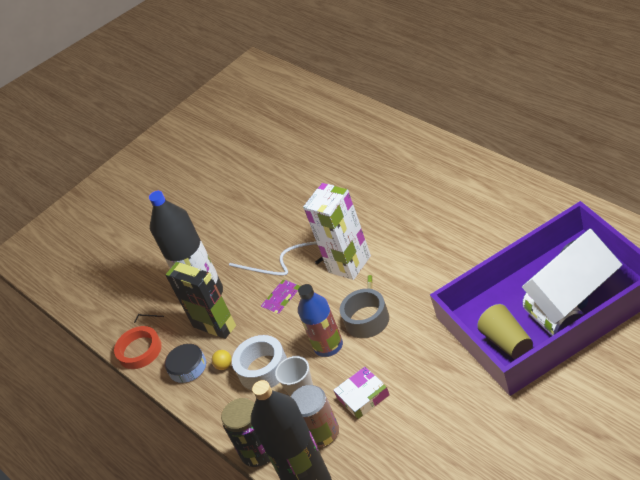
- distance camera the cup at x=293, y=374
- About 2.38 m.
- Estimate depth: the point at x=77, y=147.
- Looks like 4.67 m.
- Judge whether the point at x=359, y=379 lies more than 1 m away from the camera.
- Yes.
